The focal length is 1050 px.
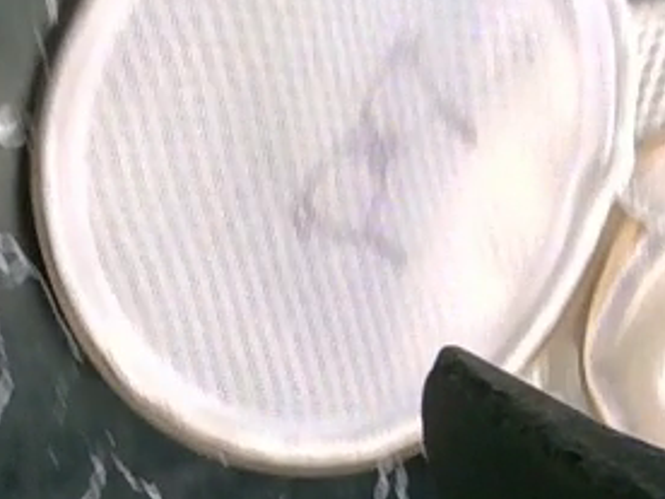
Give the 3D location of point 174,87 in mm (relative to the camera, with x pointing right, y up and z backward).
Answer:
(-34, 35, -223)

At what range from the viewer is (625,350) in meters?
0.29

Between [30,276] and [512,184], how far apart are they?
0.422 ft

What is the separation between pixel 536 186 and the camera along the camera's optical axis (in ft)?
0.94

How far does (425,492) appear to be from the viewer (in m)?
0.34

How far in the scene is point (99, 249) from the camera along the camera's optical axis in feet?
0.74

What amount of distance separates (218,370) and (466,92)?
0.09 metres

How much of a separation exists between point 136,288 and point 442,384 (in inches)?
4.18

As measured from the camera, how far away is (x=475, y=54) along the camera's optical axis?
0.886ft

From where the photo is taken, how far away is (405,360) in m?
0.28

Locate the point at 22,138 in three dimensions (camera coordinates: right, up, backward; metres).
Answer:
(-0.067, 0.024, -0.217)

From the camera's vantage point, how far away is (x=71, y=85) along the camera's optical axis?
210mm

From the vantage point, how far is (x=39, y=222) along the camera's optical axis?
0.714 ft

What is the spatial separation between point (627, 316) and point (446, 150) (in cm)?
6.7

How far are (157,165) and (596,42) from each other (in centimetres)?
12.2

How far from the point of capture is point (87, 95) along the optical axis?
212mm

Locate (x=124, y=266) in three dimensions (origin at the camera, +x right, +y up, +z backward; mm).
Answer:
(-47, -4, -229)

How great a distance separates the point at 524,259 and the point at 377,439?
6.3 cm
